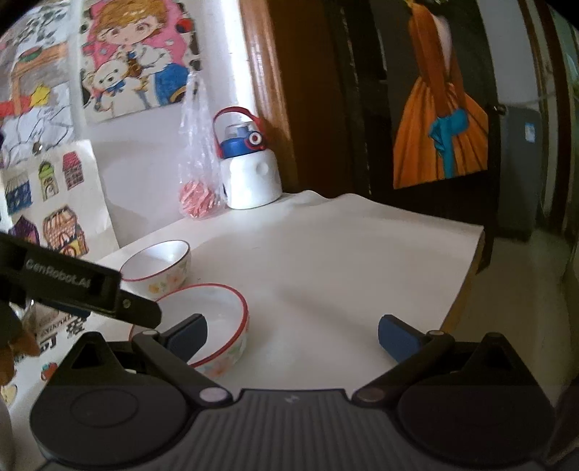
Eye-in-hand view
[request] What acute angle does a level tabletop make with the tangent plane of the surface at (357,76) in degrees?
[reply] 89
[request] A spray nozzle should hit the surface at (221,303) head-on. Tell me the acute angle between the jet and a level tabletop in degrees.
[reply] 17
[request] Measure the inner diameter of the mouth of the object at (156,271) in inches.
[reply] 3.4
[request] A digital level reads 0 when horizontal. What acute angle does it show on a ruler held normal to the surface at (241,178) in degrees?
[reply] 2
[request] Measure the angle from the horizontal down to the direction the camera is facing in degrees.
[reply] 24
